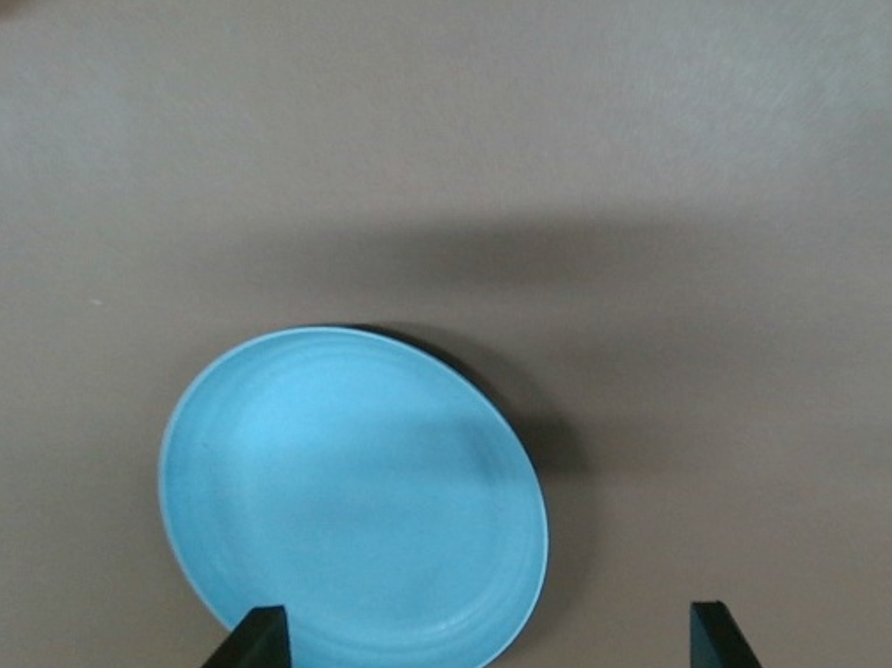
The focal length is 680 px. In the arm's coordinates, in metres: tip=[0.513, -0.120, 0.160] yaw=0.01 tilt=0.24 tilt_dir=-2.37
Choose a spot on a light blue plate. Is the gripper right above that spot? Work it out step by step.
Light blue plate: at (343, 484)
Where the gripper would land: (572, 394)
Offset right in the picture ~ -0.120 m
Offset up in the picture ~ -0.055 m
Picture right, in the arm's axes = (cos(yaw), sin(yaw)) = (cos(0.01), sin(0.01)) = (1.000, 0.010)
Picture up, in the arm's axes = (-sin(yaw), cos(yaw)) = (-0.010, 1.000)
Move = offset right * picture right + offset up * picture up = -0.120 * (1.000, 0.010) + (-0.055) * (-0.010, 1.000) = (-0.119, -0.056) m
Goal = tip + move = (0.513, -0.120) + (-0.119, -0.056) = (0.394, -0.176) m
Distance to move = sqrt((-0.119)**2 + (-0.056)**2) = 0.132 m
Lined up (within 0.02 m)? 0.132 >= 0.02, so no
